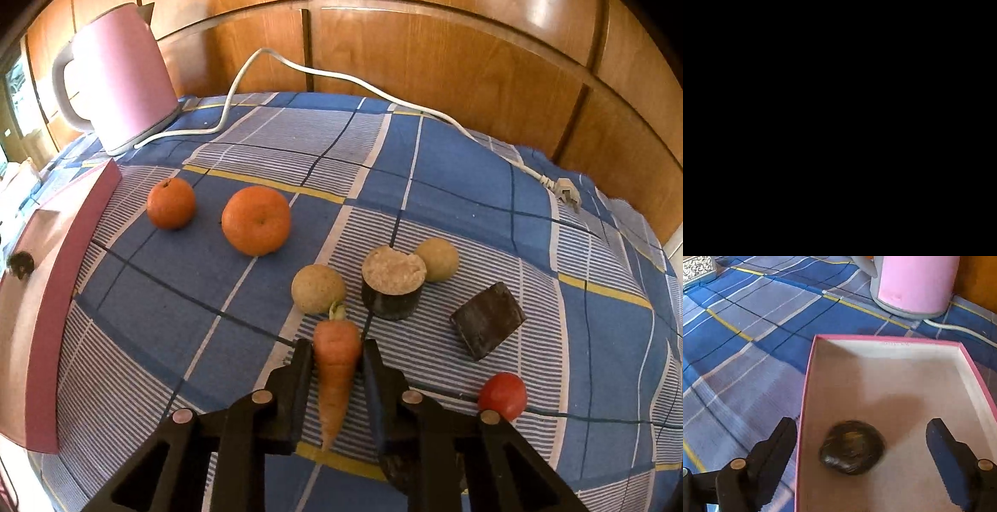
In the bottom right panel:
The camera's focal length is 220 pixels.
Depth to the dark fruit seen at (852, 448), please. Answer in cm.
15.7 cm.

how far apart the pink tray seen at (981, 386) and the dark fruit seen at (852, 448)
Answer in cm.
15.7 cm.

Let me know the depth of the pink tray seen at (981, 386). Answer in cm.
19.9 cm.

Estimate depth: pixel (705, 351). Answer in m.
0.264 m.

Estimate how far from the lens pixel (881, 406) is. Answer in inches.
8.4 in.

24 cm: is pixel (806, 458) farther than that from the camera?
No.

